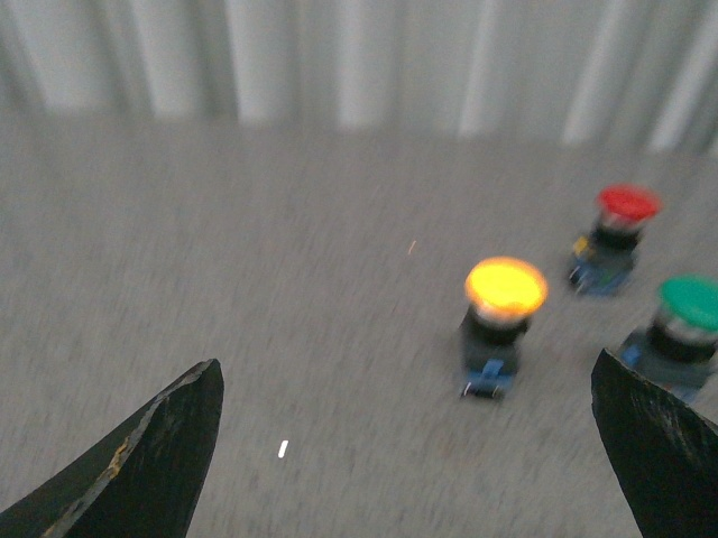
Q: If you slide a card upward over the picture from the bottom, which of the red button @ (632, 202) or the yellow cap @ (505, 285) disappears later?
A: the red button
Q: If the gripper moves right in the camera's view, relative to the green button @ (689, 296) is it heading toward it or away from it?
A: toward it
Q: For the yellow cap @ (505, 285) to have a smaller x coordinate than the red button @ (632, 202), which way must the x-axis increase across the image: left or right?
A: right
Q: Swiping the red button @ (632, 202) away from the gripper: right or left, from the camera's view?
A: right
Q: If this photo were rotated 90 degrees counterclockwise, would the green button @ (689, 296) be above or below the yellow cap @ (505, 285)?
A: above
